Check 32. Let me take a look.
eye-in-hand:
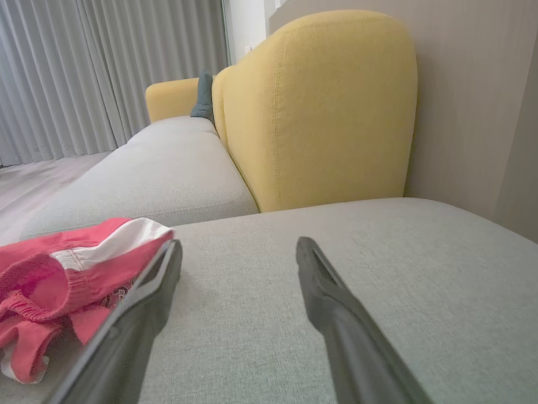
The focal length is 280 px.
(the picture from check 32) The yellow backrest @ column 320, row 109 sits 551mm from the camera.
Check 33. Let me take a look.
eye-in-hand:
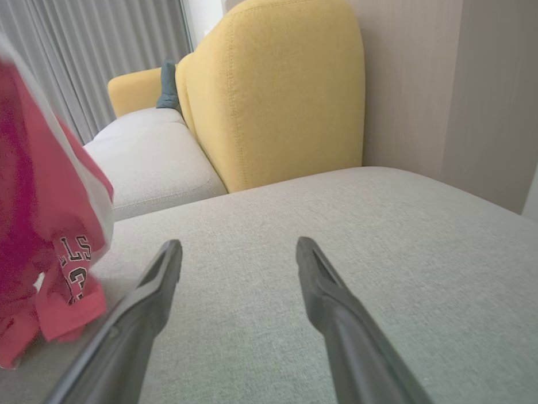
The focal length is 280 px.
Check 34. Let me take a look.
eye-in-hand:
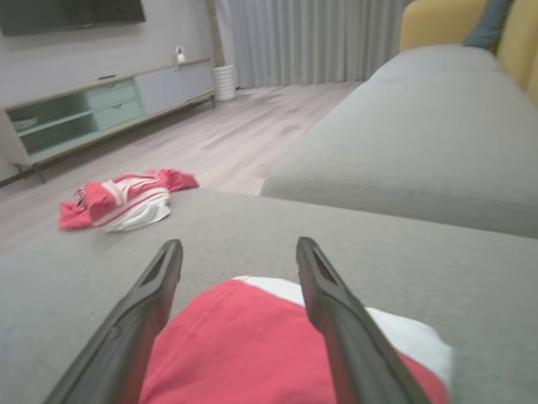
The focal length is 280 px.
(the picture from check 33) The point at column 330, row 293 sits 82mm from the camera.
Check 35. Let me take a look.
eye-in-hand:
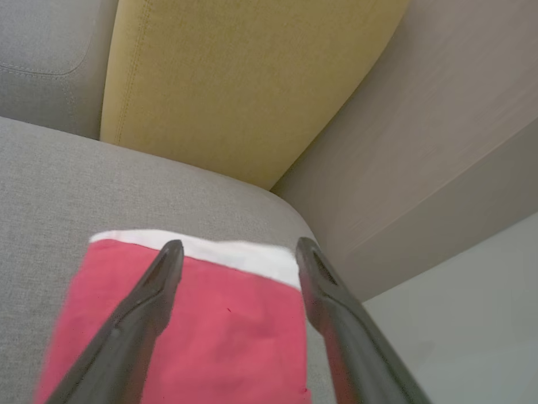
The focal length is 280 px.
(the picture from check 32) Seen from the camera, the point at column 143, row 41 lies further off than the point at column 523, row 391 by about 3118mm.
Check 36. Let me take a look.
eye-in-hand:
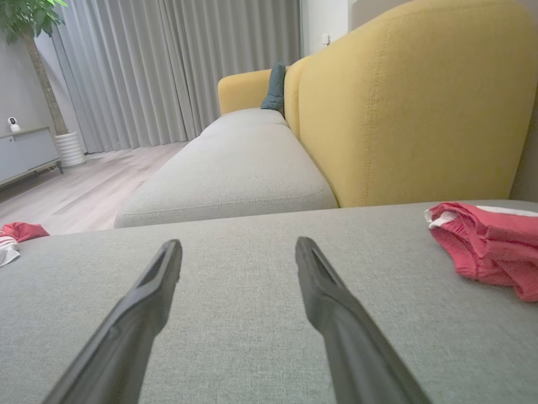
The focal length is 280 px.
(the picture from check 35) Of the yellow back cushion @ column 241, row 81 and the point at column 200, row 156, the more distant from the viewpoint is the point at column 200, row 156.
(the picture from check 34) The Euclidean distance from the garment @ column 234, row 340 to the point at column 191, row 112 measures 3313mm.
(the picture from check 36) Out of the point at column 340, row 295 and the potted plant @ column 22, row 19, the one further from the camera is the potted plant @ column 22, row 19.
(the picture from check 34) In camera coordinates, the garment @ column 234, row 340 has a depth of 169mm.
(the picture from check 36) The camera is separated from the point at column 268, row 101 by 2470mm.
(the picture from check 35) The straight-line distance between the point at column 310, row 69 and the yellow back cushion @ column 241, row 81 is 85mm.
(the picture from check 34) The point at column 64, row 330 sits 237mm from the camera.
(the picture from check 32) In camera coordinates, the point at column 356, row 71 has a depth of 541mm.
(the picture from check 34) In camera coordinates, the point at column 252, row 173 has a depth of 1490mm.
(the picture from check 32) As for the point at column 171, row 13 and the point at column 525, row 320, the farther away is the point at column 171, row 13.
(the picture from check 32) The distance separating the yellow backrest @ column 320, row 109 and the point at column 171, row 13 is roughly 3613mm.
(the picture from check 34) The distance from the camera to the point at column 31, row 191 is 1630mm.
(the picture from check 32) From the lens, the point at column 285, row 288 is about 279mm away.
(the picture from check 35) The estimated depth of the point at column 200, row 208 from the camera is 299mm.
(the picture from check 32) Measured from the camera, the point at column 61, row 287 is 211mm away.
